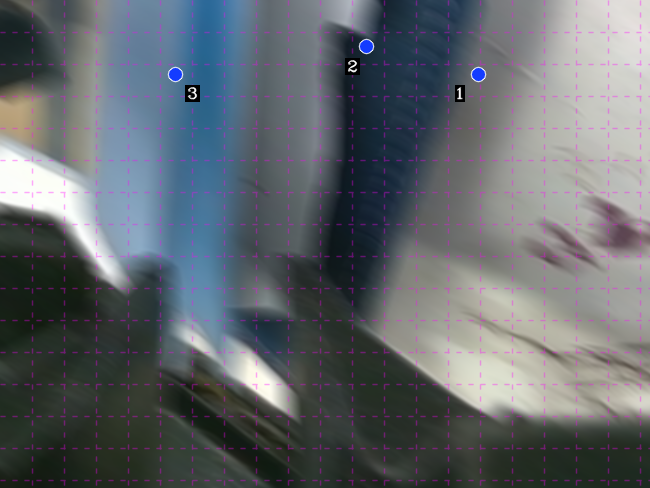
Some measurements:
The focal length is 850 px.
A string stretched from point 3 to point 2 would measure 34 millimetres.
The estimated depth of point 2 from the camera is 138 millimetres.
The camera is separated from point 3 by 147 millimetres.
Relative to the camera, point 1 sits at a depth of 148 millimetres.
